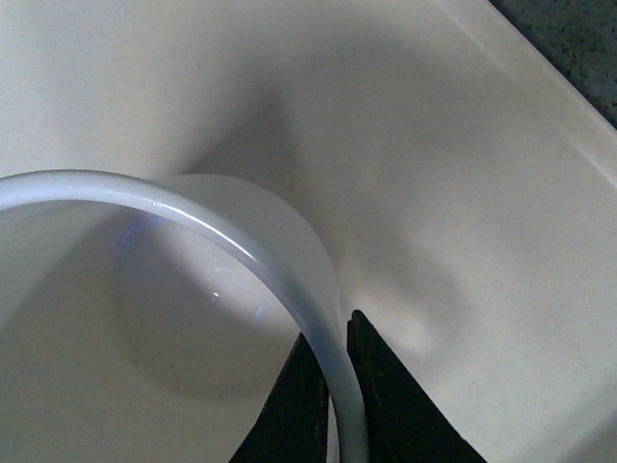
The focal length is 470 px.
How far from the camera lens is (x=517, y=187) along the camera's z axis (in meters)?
0.167

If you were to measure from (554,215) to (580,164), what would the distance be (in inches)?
0.81

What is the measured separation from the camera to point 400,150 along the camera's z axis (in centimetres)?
16.7

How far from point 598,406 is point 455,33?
0.468ft

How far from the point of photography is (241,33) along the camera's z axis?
16.8 centimetres

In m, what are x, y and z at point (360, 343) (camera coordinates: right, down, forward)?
(0.010, 0.021, 0.087)

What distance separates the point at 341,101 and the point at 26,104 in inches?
4.62

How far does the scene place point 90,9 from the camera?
0.554 ft

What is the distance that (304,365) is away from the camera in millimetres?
80

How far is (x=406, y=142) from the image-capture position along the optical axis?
0.549 ft

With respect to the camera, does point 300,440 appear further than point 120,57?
No

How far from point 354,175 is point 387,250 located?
0.096 feet

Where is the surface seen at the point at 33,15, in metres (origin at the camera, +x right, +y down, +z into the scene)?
(-0.103, -0.081, 0.169)

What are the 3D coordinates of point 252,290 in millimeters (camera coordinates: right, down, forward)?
(-20, 21, 164)

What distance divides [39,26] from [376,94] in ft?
0.421

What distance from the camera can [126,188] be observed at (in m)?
0.068

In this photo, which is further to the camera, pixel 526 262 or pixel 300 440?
pixel 526 262

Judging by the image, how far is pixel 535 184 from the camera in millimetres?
167

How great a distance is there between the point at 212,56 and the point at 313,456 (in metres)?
0.146

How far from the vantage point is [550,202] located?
0.547 ft
